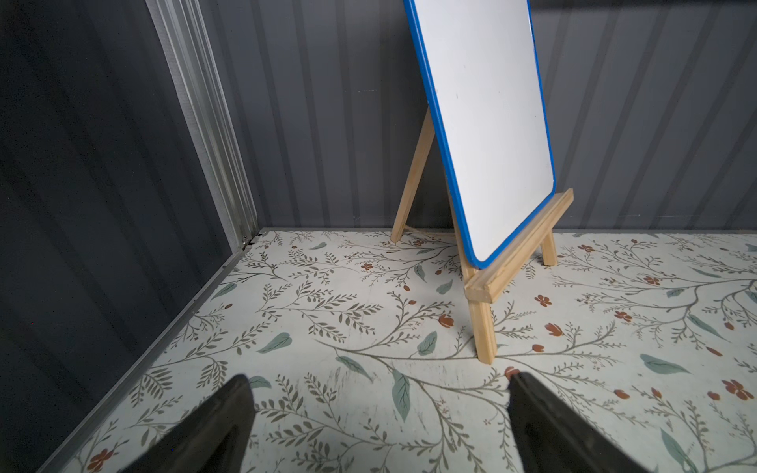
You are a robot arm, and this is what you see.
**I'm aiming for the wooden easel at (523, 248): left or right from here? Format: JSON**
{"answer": "right"}

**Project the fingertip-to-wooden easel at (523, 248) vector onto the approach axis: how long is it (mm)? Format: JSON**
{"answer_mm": 140}

